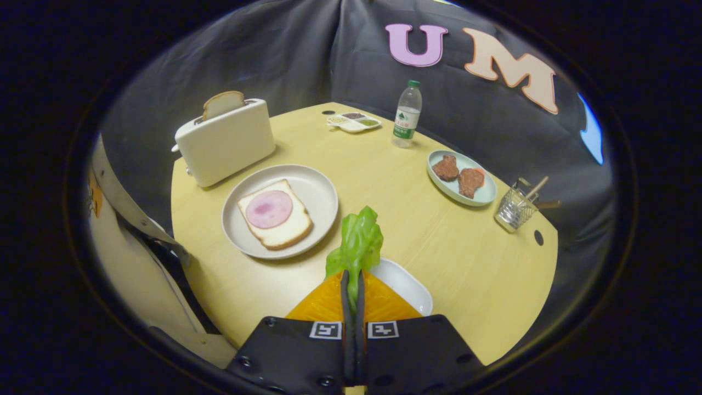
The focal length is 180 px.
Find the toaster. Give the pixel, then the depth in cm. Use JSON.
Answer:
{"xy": [228, 145], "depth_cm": 28.5}

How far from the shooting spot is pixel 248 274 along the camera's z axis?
214mm

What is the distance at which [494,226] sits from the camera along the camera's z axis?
1.021ft

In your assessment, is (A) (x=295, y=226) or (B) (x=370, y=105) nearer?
(A) (x=295, y=226)

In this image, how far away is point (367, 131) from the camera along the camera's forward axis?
528 millimetres

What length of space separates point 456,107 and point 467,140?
14.8 centimetres

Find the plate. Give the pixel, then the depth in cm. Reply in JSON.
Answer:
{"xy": [323, 212], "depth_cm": 28.9}

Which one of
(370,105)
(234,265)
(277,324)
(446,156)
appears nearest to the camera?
(277,324)

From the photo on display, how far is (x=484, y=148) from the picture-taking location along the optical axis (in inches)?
19.63

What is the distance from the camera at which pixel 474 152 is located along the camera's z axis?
54.3cm

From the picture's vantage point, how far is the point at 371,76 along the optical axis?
1.992 ft

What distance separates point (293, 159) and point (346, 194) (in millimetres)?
183

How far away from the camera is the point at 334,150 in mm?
442

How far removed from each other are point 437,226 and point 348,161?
256 mm

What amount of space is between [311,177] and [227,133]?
21.3 cm

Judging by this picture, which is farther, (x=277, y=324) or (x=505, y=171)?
(x=505, y=171)

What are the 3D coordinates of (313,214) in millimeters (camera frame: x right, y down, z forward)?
(-69, 19, 289)

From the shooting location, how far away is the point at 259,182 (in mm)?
318

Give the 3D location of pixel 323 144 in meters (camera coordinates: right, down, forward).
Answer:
(-0.088, -0.189, 0.460)
